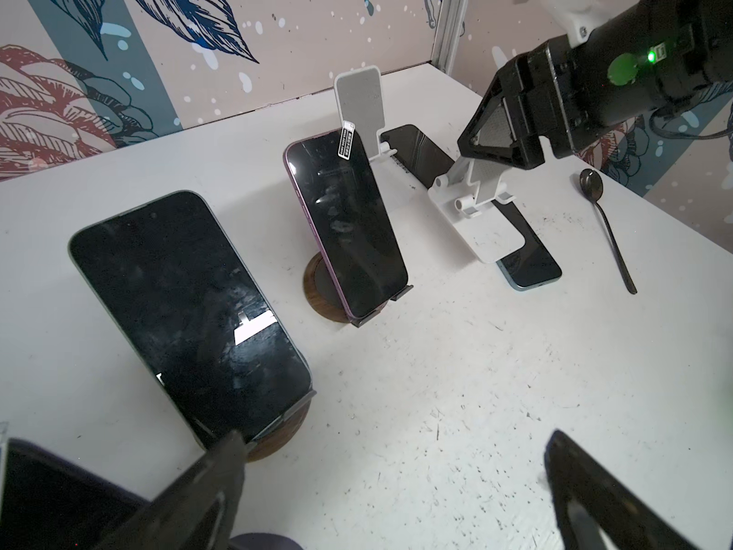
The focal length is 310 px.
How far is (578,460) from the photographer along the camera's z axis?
0.248 ft

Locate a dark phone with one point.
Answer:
(183, 305)

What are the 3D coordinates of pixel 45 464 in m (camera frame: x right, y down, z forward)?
(-0.100, 0.055, 0.107)

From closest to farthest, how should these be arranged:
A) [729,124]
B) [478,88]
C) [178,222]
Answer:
[178,222] → [729,124] → [478,88]

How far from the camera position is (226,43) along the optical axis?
0.467 m

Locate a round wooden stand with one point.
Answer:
(283, 428)

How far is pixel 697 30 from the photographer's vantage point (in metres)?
0.132

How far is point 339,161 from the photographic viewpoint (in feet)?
0.844

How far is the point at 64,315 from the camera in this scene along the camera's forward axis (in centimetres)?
30.1

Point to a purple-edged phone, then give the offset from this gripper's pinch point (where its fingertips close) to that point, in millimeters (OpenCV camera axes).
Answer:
(345,224), offset (-24, -89, 168)

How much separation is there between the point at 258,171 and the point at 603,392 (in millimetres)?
465

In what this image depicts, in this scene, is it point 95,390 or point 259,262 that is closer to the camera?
point 95,390

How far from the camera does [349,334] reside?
0.303m

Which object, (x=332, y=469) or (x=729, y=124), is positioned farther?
(x=729, y=124)

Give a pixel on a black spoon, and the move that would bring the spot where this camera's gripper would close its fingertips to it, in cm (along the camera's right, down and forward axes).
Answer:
(607, 228), offset (33.6, -11.0, 31.4)

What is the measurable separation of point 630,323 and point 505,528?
0.837 ft

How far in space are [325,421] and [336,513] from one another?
0.059 meters

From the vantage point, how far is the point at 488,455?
0.250 m

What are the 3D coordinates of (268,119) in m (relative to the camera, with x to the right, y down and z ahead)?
(-0.152, -0.229, 0.496)

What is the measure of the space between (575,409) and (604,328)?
4.13 inches

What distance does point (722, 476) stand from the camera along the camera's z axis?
24.8cm
